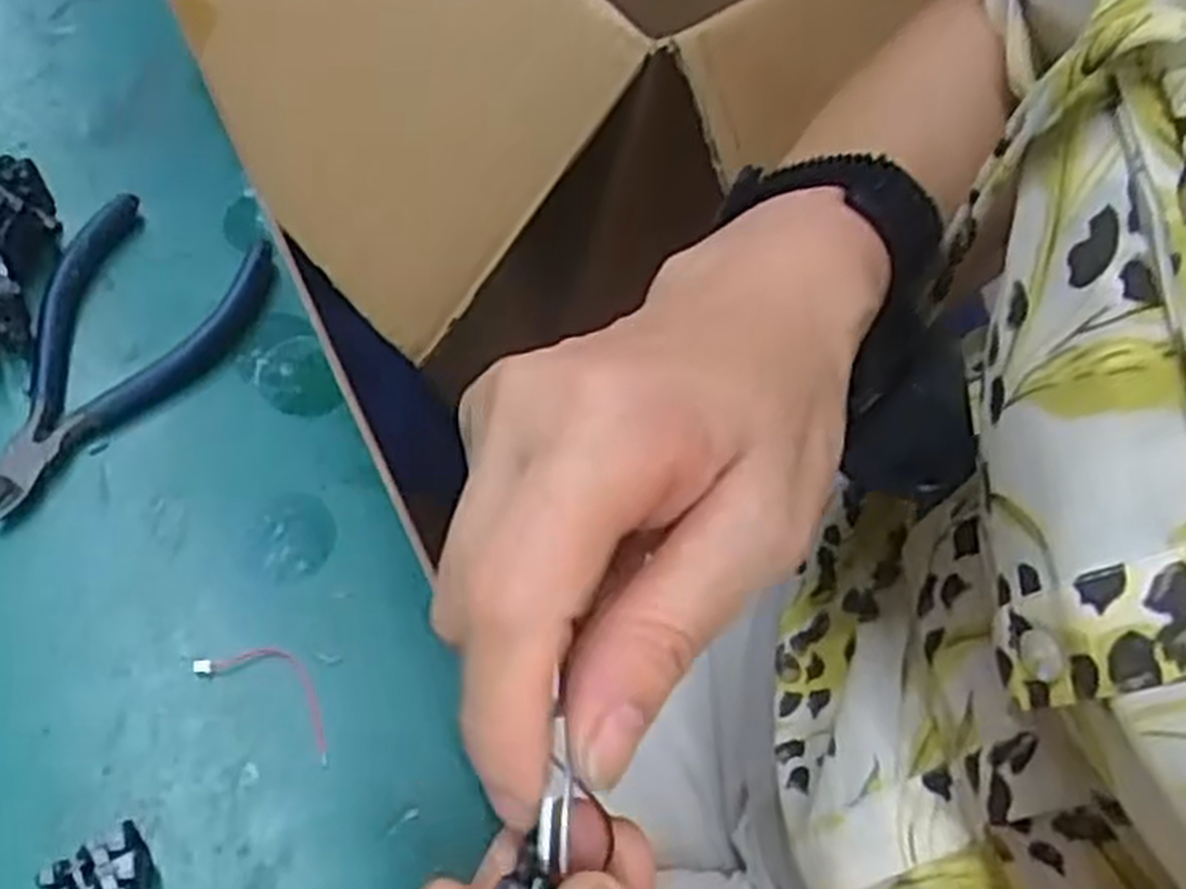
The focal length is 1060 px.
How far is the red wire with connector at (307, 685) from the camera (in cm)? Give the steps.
Edge pixels: (193, 661), (328, 751)
Real size ≈ 4.3 cm
Apparent size = sqrt((328 - 193)^2 + (751 - 661)^2) = 162 px
Depth = focal length * real size / apparent size = 1060 * 4.3 / 162 = 28.1 cm
